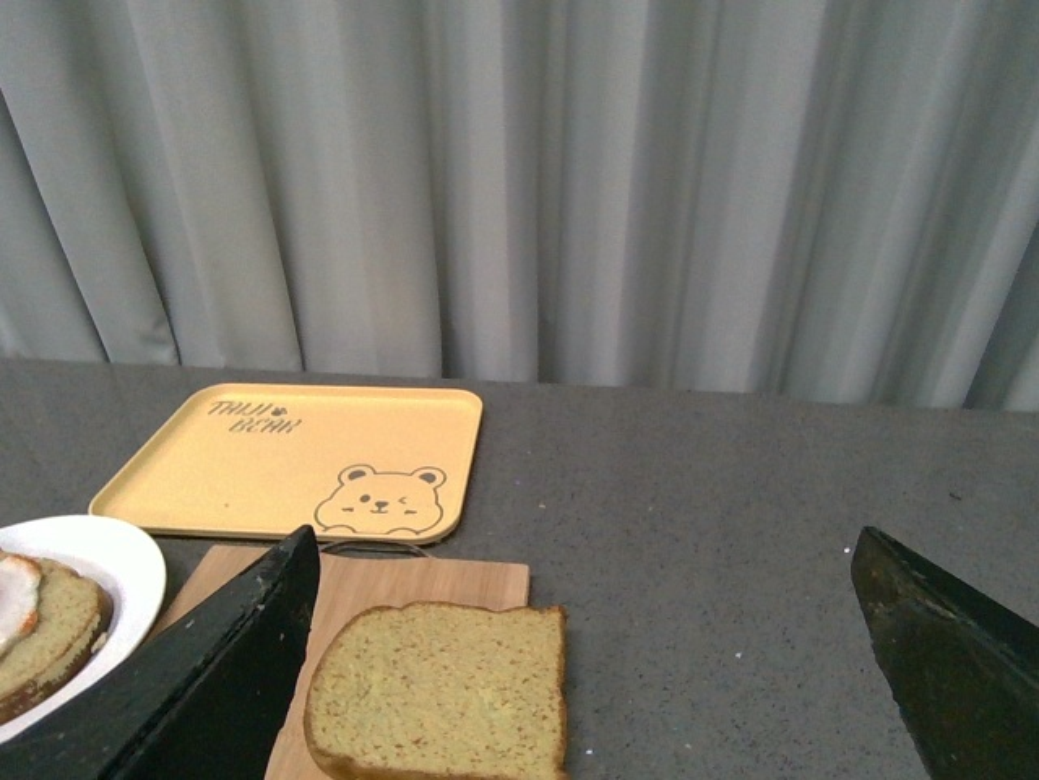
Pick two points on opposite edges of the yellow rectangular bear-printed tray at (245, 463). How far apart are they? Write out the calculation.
Real size ≈ 31.3 cm
Edge pixels: (130, 458), (469, 468)
Size in the image = sqrt((469 - 130)^2 + (468 - 458)^2) = 339 px
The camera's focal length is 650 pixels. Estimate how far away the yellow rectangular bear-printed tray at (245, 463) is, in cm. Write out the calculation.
Distance from the camera = focal length * real size / size in the image = 650 * 31.3 / 339 = 60.0 cm
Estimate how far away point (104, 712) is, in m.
0.063
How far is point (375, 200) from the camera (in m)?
0.636
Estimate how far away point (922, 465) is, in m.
0.598
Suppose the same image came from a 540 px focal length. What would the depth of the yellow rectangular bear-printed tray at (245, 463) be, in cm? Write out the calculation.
Distance from the camera = focal length * real size / size in the image = 540 * 31.3 / 339 = 49.9 cm
